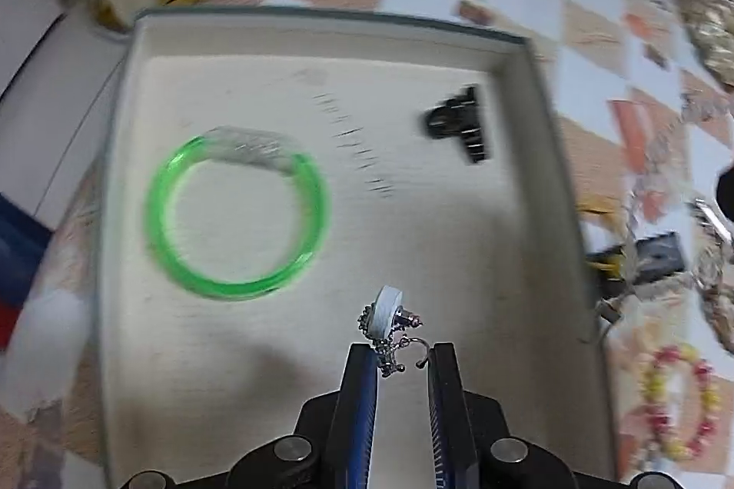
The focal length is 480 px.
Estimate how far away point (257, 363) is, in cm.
18.5
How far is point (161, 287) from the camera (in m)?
0.182
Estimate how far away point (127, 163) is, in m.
0.190
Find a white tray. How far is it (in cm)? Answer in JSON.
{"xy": [481, 247], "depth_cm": 23.1}
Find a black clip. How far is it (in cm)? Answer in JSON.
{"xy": [456, 114], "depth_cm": 23.4}
